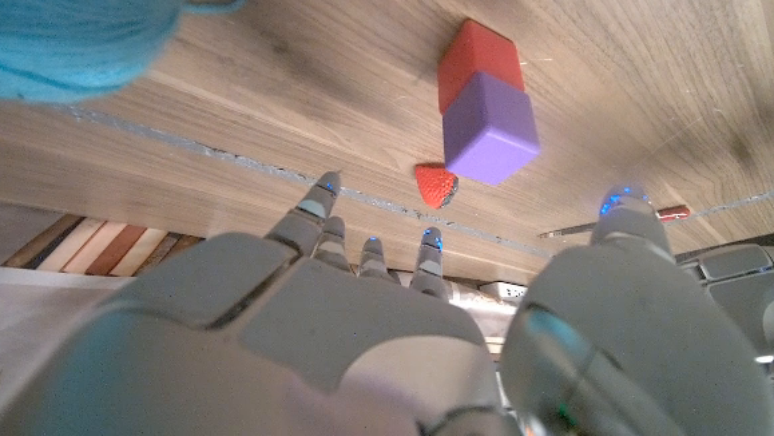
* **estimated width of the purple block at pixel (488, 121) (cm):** 6
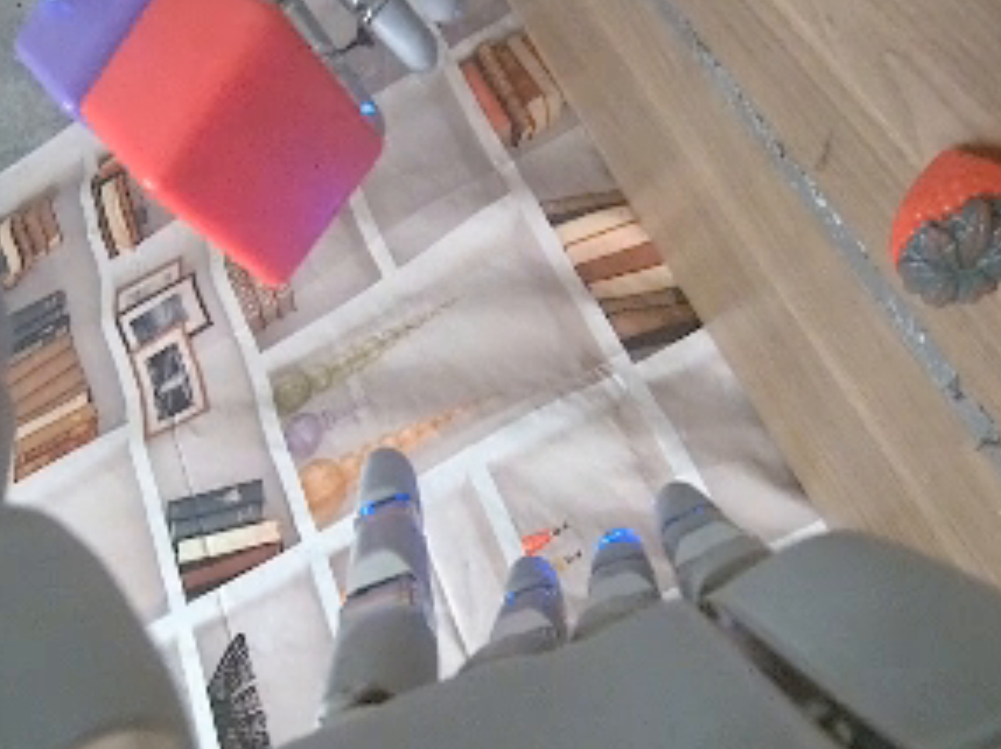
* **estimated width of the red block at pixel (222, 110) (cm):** 5
